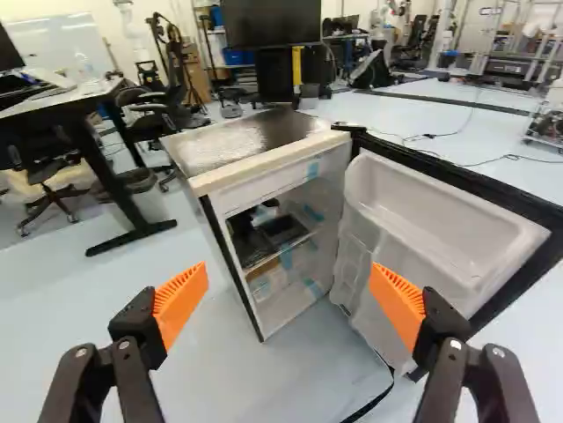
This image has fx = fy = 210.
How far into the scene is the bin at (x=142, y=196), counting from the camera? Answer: I'd estimate 138.8 centimetres.
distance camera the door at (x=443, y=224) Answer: Maybe 45.6 centimetres.
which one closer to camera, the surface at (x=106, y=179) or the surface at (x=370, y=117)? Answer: Should be the surface at (x=106, y=179).
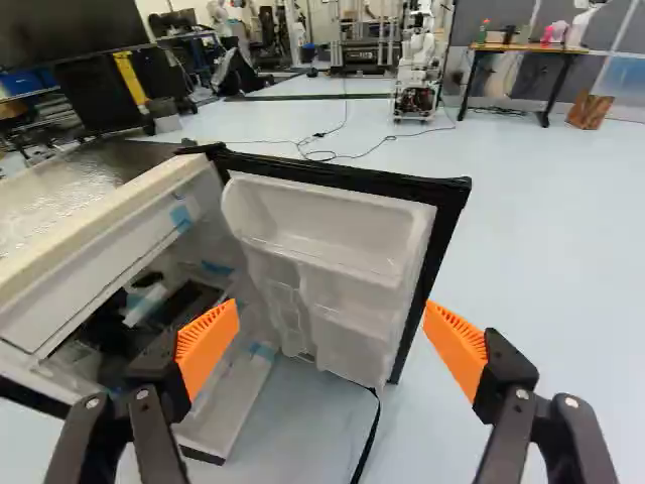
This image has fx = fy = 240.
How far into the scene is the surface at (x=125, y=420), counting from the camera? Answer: I'd estimate 9.9 centimetres.
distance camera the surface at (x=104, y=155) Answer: Maybe 49.0 centimetres.
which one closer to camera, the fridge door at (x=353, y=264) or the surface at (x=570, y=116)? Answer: Should be the fridge door at (x=353, y=264).
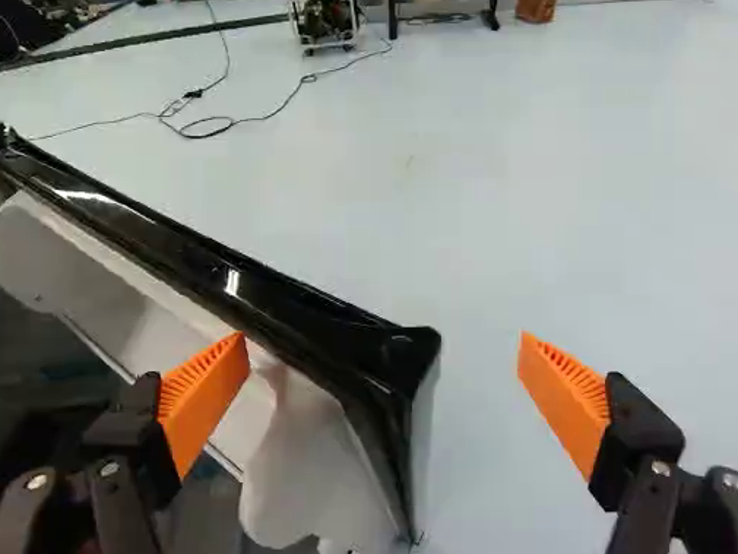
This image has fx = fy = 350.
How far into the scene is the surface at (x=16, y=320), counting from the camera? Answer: I'd estimate 51.9 centimetres.
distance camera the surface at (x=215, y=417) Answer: Maybe 15.4 centimetres.
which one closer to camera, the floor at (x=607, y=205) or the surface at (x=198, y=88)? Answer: Should be the floor at (x=607, y=205).
